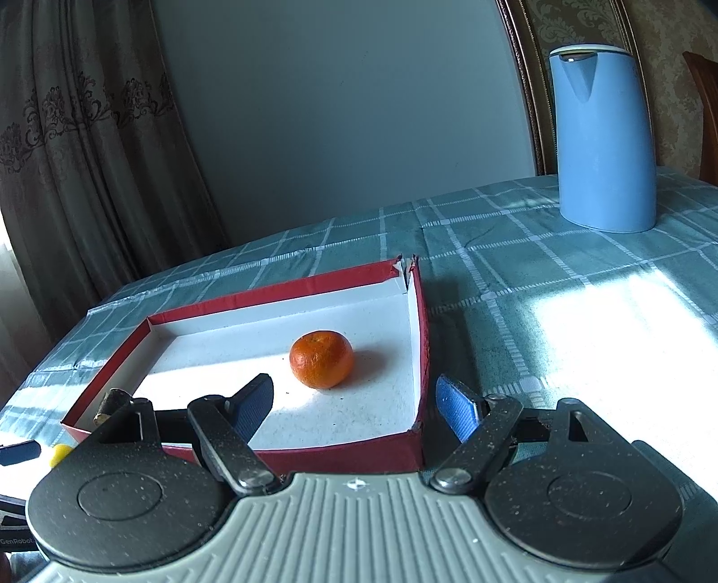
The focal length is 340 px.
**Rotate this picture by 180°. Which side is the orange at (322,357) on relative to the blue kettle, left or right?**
right

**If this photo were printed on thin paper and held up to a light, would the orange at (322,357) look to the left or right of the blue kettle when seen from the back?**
right

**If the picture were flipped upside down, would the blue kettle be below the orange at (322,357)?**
yes

